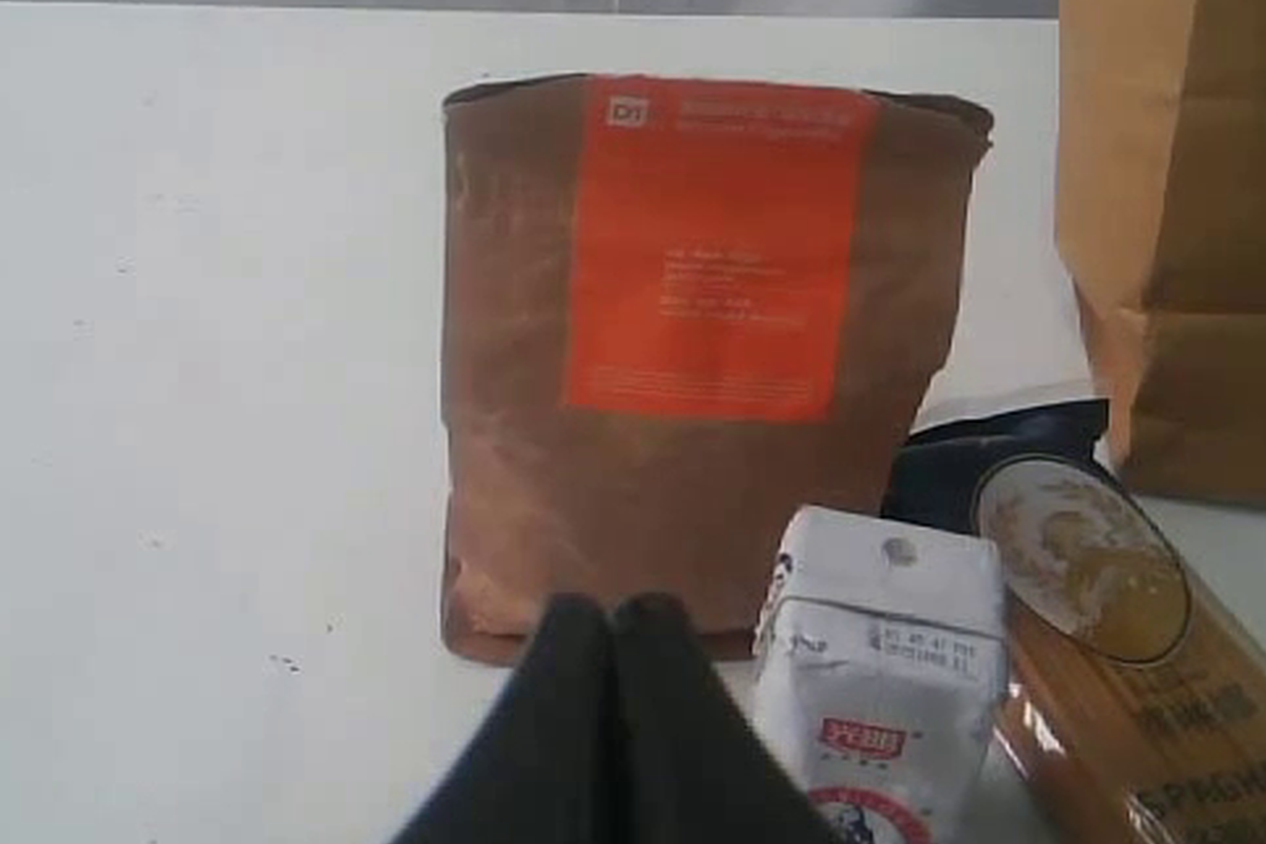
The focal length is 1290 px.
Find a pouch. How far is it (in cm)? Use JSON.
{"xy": [703, 355], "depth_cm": 30.8}
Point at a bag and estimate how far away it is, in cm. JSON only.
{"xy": [1254, 142], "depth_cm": 35.6}
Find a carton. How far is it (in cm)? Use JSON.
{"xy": [887, 693], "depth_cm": 25.2}
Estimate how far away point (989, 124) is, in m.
0.287
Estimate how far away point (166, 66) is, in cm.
66.1
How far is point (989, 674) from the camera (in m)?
0.249
